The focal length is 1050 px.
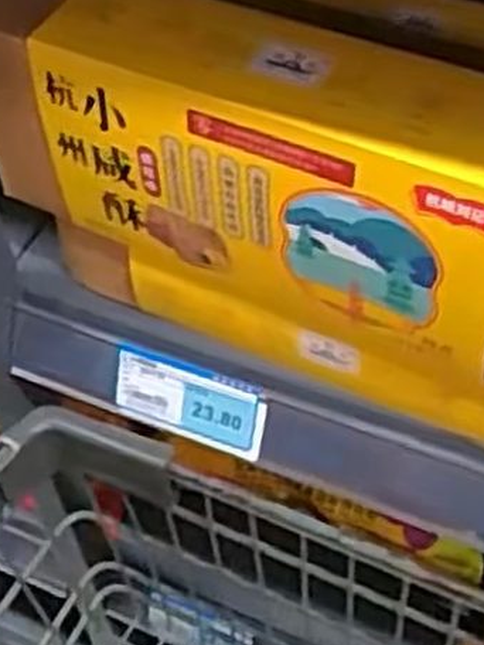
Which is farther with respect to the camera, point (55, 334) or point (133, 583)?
point (133, 583)

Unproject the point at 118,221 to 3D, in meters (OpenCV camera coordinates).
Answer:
(-0.057, -0.047, 0.482)

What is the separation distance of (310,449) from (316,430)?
10 millimetres

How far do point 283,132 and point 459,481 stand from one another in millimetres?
193

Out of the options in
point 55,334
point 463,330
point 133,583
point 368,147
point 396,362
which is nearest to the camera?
point 368,147

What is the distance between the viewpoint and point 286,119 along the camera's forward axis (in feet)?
1.264

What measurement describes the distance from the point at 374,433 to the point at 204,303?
10.2 cm

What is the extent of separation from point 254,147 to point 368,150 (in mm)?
47

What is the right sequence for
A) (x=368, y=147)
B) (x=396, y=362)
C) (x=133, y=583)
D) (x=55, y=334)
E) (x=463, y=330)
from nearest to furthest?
(x=368, y=147), (x=463, y=330), (x=396, y=362), (x=55, y=334), (x=133, y=583)

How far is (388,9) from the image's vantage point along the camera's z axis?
1.752 ft

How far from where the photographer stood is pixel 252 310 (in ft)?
1.608

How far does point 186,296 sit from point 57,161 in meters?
0.091

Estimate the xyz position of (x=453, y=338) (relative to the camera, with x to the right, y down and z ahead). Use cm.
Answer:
(8.3, 0.6, 41.9)

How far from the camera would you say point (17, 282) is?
0.570m

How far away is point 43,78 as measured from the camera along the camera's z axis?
43.4 cm

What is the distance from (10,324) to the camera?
0.556 m

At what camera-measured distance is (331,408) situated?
507mm

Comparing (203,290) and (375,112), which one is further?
(203,290)

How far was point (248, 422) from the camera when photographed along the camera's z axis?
0.522 metres

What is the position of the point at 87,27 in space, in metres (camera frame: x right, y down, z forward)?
(-0.063, -0.120, 0.426)

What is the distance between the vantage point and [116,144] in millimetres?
438

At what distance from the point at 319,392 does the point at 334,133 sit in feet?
0.543

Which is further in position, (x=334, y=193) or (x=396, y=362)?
(x=396, y=362)
